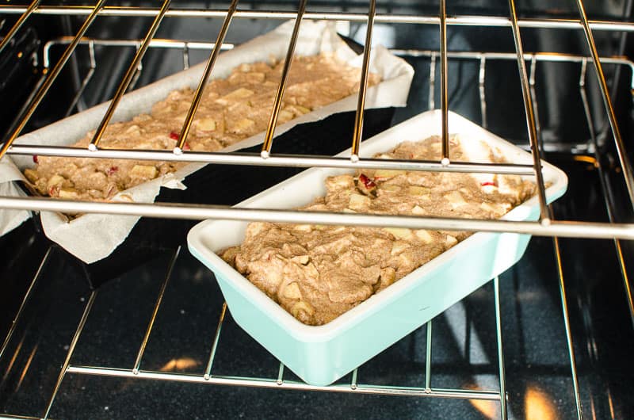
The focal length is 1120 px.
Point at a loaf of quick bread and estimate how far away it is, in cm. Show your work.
Position in the image: (372, 251)
Edges: (255, 284), (514, 175)
Apparent size = sqrt((514 - 255)**2 + (284 - 175)**2) = 281 px
Real size ~ 17.0 cm
Distance = focal length * real size / apparent size = 1120 * 17.0 / 281 = 67.8 cm
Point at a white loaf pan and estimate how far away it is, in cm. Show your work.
Position in the image: (387, 304)
Edges: (235, 320), (565, 184)
Apparent size = sqrt((565 - 235)**2 + (320 - 184)**2) = 357 px
Real size ~ 21.2 cm
Distance = focal length * real size / apparent size = 1120 * 21.2 / 357 = 66.5 cm
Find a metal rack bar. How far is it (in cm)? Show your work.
Position in the image: (273, 161)
Edges: (12, 149), (531, 169)
Apparent size = sqrt((531 - 12)**2 + (169 - 149)**2) = 519 px
Real size ~ 26.2 cm
Distance = focal length * real size / apparent size = 1120 * 26.2 / 519 = 56.5 cm
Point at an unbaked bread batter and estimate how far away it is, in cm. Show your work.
Position in the image: (208, 130)
Edges: (36, 187), (376, 75)
Apparent size = sqrt((376 - 36)**2 + (187 - 75)**2) = 358 px
Real size ~ 25.5 cm
Distance = focal length * real size / apparent size = 1120 * 25.5 / 358 = 79.8 cm
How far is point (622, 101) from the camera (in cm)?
88.2
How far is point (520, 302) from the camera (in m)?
0.827
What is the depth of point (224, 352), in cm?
80.0
